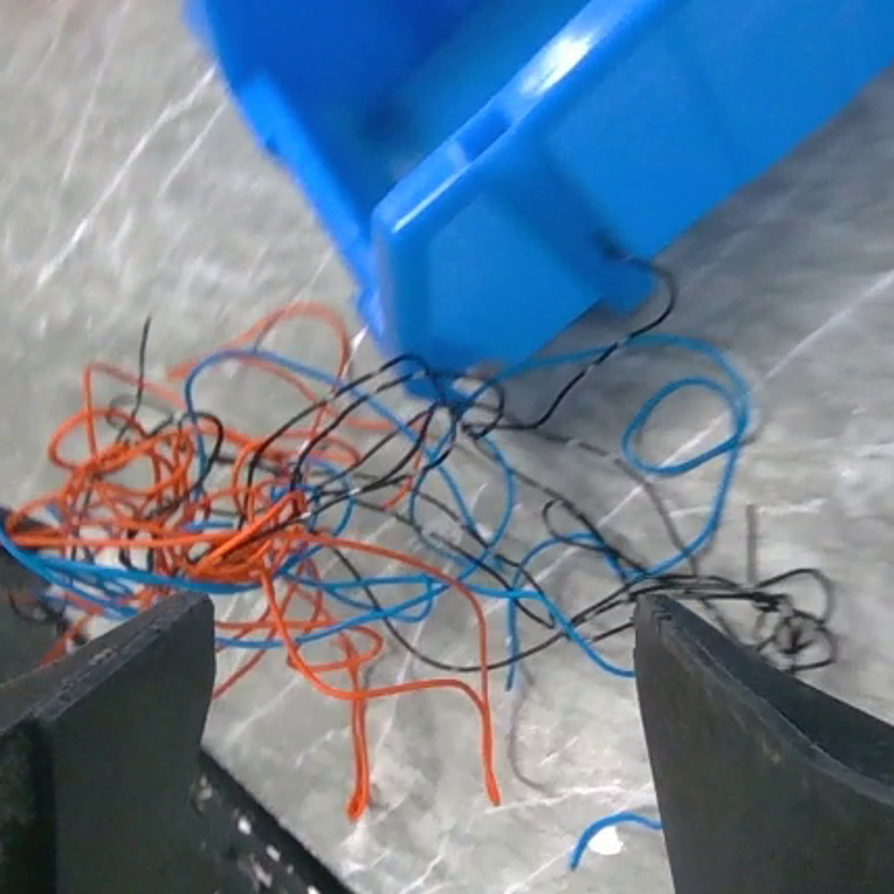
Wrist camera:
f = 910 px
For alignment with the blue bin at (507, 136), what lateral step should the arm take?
right by 1.7 centimetres
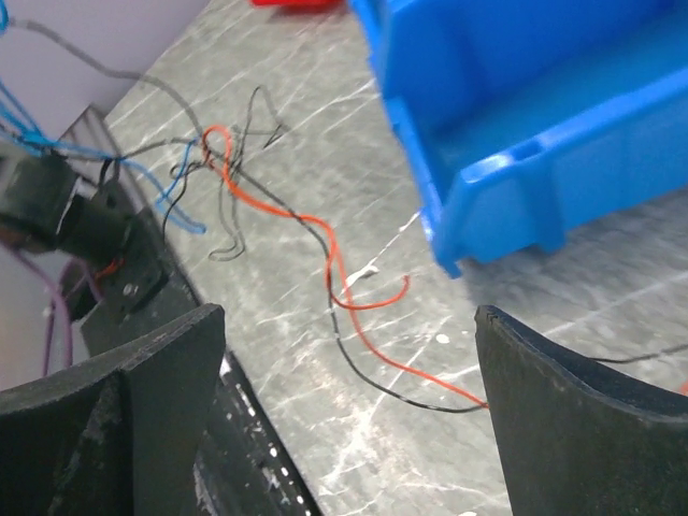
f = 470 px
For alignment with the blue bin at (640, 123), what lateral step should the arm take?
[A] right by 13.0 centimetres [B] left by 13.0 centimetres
A
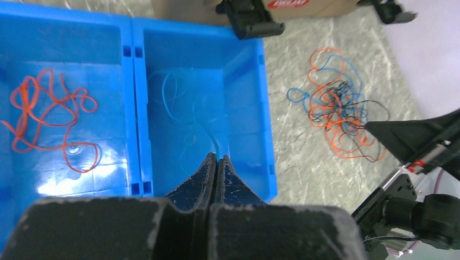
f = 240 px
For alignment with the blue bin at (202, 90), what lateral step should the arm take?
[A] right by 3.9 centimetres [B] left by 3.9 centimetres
B
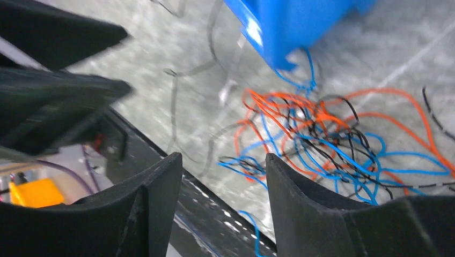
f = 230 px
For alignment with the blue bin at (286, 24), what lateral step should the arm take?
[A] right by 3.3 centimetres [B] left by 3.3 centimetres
A
